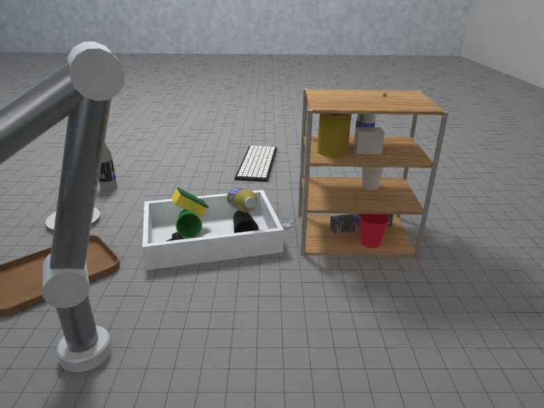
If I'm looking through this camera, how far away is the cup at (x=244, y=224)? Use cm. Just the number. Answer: 131.4
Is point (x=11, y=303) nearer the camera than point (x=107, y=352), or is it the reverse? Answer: point (x=107, y=352)
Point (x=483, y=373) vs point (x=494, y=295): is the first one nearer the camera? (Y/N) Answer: Y
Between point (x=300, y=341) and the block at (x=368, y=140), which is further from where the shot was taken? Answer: block at (x=368, y=140)
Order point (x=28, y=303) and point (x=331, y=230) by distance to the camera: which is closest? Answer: point (x=28, y=303)
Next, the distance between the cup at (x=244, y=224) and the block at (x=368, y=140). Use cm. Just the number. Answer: 46.0
